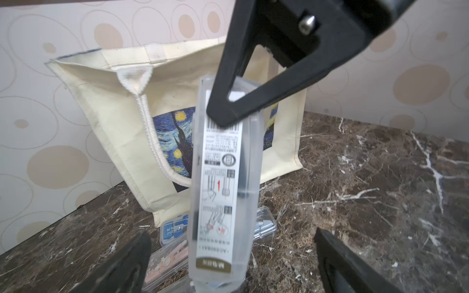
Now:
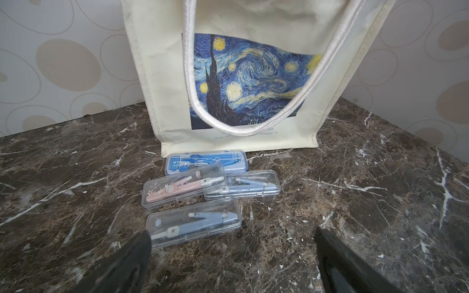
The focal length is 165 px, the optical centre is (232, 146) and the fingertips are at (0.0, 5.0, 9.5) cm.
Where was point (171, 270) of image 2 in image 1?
out of view
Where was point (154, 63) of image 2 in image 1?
[127, 149]
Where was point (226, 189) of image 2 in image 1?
[223, 242]
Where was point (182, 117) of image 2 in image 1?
[165, 185]
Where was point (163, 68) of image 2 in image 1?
[136, 151]
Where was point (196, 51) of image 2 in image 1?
[162, 128]
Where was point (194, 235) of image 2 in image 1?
out of view
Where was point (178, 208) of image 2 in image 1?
[179, 280]
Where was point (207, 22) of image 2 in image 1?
[165, 104]
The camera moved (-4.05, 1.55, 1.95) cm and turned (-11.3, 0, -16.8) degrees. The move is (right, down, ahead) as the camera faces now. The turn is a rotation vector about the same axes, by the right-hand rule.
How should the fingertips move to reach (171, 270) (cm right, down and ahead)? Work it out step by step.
In image 1: out of view, so can't triangulate
Depth by eye ≈ 21.6 cm
Right of the camera ≈ -8.1 cm
Down from the camera ≈ 15.4 cm
Offset = (right, down, depth) − fingertips = (-8.1, 15.4, 21.6) − (0.0, 5.0, 9.5) = (-8.1, 10.4, 12.1) cm
Between the fingers? no
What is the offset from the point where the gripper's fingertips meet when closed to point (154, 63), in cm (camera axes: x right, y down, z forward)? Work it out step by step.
In image 1: (127, 149)
Lens distortion: small
Without the rotation = (127, 149) rotated by (11.3, 0, 16.8) degrees = (132, 85)
Disparity in x = 132 − 154 = -22 px
Pixels from centre = 132 − 232 = -100 px
Depth = (focal length × move right − pixels from centre × move ahead) ÷ disparity = (165 × (-4.05) − (-100) × 1.95) ÷ (-22) = (-668.25 − (-195)) ÷ (-22) = -473.25 ÷ (-22) = 21.5 cm
Right of the camera ≈ -10.3 cm
Down from the camera ≈ -10.2 cm
Offset = (right, down, depth) − fingertips = (-10.3, -10.2, 21.5) − (0.0, 5.0, 9.5) = (-10.3, -15.2, 12.0) cm
Between the fingers? no
